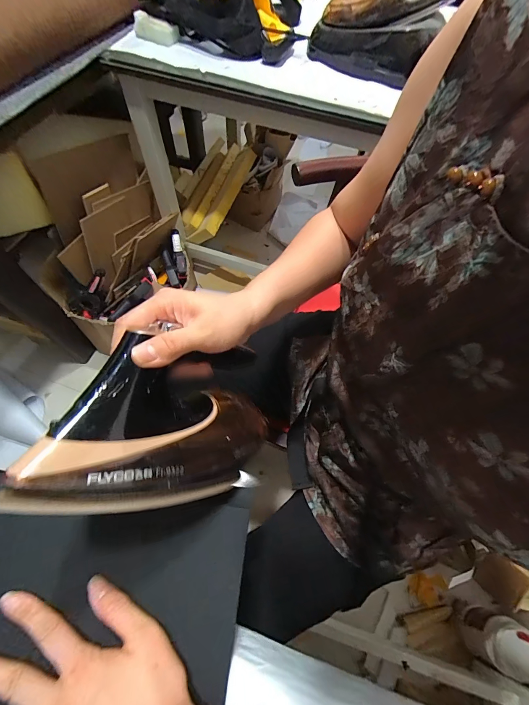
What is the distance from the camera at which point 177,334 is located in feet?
0.796

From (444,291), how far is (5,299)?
1.014m

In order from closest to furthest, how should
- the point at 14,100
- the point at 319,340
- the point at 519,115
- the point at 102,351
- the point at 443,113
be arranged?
1. the point at 519,115
2. the point at 443,113
3. the point at 319,340
4. the point at 14,100
5. the point at 102,351

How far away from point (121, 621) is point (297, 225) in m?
1.482

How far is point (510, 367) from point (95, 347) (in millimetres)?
1197

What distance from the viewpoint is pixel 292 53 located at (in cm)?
70.3

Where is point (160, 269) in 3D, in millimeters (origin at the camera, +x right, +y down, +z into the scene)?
(-365, -291, 1087)

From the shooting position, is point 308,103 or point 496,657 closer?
point 308,103

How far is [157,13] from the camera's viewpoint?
0.724m

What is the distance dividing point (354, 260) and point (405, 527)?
36.8 centimetres

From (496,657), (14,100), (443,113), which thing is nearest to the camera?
(443,113)

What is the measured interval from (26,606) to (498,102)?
0.479 metres

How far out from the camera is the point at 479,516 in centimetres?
20.6

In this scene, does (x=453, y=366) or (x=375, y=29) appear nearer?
(x=453, y=366)

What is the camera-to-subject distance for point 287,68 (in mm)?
725

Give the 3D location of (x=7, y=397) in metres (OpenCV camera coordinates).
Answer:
(-0.834, 0.146, 1.003)

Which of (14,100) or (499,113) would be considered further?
(14,100)

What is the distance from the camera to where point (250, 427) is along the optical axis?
1.076ft

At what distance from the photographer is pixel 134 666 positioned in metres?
0.221

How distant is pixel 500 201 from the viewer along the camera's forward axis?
0.561 feet

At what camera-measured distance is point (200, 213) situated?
113.8cm

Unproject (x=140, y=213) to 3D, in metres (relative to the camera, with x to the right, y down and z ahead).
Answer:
(-0.406, -0.456, 1.013)

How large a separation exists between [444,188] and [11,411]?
127.1 centimetres
